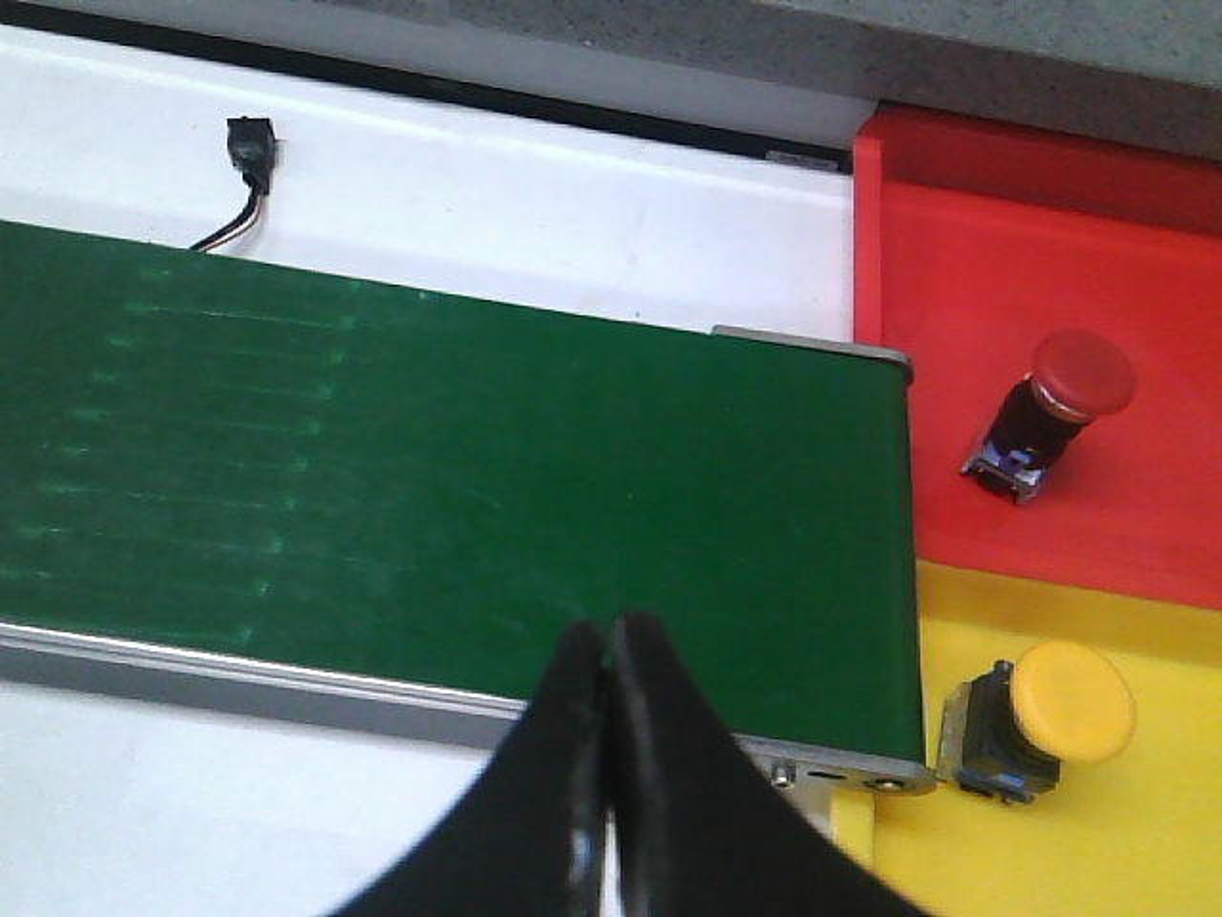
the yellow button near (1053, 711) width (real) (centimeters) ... 3.7
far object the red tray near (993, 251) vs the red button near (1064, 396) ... red tray
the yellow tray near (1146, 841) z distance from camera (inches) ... 13.5
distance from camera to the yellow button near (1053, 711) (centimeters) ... 28.9
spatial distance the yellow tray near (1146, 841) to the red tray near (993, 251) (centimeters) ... 28.3
